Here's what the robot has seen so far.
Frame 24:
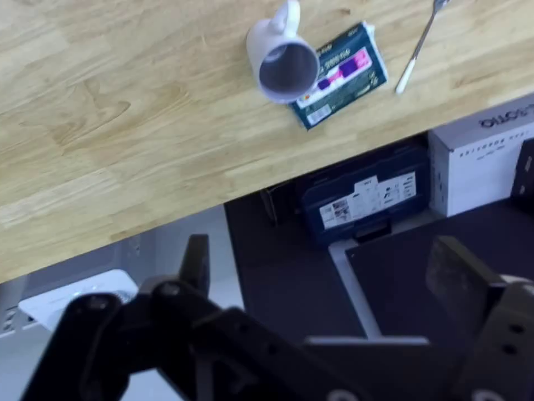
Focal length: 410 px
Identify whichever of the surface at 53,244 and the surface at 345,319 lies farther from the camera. surface at 345,319
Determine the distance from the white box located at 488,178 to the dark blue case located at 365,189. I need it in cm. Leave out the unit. 32.7
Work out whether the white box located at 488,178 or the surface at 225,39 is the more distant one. white box located at 488,178
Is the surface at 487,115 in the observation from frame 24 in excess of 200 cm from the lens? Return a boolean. False
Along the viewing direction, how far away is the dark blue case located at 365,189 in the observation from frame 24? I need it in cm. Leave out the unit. 119.7
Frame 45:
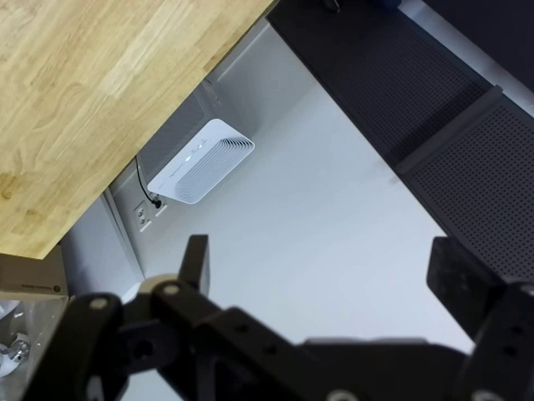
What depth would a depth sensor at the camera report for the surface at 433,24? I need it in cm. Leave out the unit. 119.8
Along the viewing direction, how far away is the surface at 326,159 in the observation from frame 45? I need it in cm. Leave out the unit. 131.1
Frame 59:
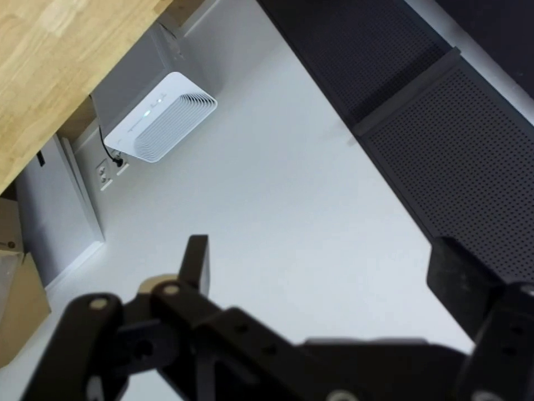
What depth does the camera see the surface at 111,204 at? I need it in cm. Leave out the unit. 167.6
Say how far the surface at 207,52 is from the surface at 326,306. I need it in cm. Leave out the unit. 103.4
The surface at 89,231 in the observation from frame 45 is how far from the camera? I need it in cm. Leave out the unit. 182.2
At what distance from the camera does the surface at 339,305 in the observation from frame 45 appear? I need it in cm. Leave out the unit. 117.7
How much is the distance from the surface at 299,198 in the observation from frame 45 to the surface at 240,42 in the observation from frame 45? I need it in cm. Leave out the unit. 76.1
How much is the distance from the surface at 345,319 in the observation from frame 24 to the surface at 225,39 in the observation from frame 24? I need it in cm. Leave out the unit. 84.9
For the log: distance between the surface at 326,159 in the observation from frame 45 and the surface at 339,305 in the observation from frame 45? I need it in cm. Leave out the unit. 45.0
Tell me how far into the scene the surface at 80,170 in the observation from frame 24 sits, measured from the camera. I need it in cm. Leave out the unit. 71.3
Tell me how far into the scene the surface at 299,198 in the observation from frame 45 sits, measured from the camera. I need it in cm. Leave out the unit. 133.3
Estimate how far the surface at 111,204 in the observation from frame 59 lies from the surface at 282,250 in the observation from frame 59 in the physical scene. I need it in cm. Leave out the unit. 85.4
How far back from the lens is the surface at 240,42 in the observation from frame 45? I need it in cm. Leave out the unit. 167.9
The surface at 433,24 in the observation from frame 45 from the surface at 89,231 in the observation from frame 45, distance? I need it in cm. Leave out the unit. 156.3
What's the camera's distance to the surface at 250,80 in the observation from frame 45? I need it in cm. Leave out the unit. 159.9
